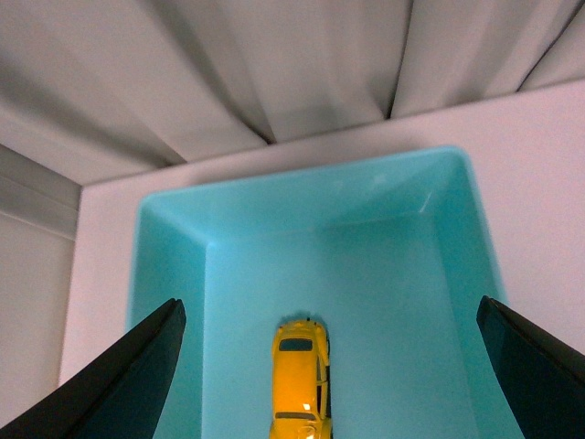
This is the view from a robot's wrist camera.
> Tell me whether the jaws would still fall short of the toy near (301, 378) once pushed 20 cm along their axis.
no
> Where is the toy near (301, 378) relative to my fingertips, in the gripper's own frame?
left by 0.2 cm, down by 16.6 cm, forward by 10.1 cm
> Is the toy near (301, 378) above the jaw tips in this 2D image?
no
